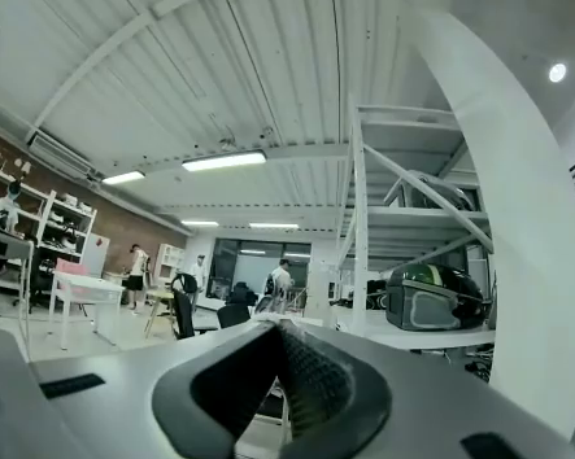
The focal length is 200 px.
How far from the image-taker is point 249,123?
213.2cm

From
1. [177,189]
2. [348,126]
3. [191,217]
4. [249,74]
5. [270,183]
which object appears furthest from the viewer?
[191,217]

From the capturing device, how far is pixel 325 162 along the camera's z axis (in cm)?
273.4

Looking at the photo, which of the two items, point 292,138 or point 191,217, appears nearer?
point 292,138

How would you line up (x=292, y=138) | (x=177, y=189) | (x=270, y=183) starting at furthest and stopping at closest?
(x=177, y=189)
(x=270, y=183)
(x=292, y=138)

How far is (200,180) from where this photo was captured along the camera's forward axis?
11.708 ft

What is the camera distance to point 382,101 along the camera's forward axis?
1630 millimetres

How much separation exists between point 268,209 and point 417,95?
3587mm

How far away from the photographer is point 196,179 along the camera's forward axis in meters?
3.523

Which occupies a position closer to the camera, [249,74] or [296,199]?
[249,74]

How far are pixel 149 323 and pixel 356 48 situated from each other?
14.418 feet

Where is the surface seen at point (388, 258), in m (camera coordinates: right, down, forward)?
(0.790, 0.229, 1.435)

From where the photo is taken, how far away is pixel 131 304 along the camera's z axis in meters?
3.814

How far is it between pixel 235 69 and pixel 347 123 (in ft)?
4.225

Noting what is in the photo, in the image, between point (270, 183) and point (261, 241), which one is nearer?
point (270, 183)

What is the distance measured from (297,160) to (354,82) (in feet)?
3.704

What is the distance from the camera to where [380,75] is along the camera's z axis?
1.367 meters

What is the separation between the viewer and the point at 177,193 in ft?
13.720

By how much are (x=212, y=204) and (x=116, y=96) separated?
10.597ft

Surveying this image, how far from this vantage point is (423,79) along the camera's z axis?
128.2 centimetres

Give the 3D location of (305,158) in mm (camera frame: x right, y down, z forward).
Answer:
(229, -878, 2344)

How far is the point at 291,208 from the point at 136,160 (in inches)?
128.36

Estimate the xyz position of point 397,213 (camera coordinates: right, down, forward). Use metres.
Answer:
(0.372, -0.054, 0.614)
